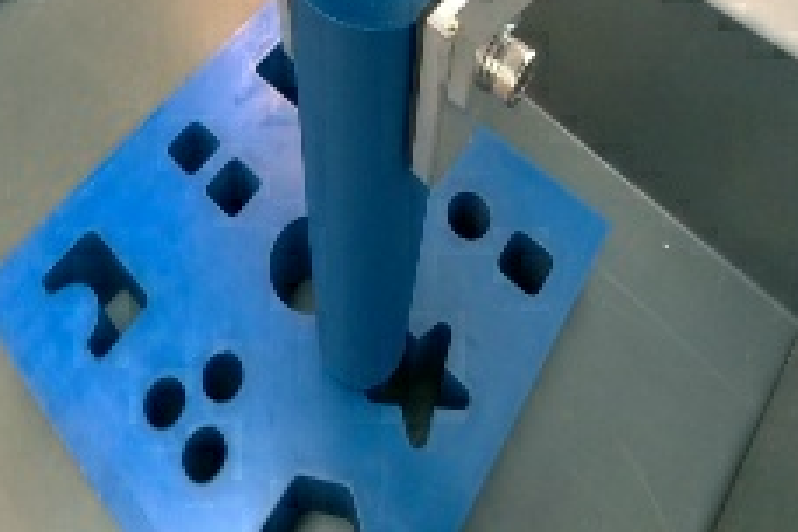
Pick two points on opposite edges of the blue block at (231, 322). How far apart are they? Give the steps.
True size ≈ 23.4 cm
Edge pixels: (51, 218), (487, 470)
Size in pixels = sqrt((487 - 51)^2 + (470 - 218)^2) = 504 px
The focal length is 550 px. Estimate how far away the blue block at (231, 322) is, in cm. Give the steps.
Distance from the camera = focal length * true size / size in pixels = 550 * 23.4 / 504 = 25.5 cm
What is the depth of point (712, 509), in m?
0.27
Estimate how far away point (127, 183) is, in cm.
29.4
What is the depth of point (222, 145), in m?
0.30
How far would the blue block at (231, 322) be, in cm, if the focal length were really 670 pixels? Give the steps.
Distance from the camera = focal length * true size / size in pixels = 670 * 23.4 / 504 = 31.1 cm
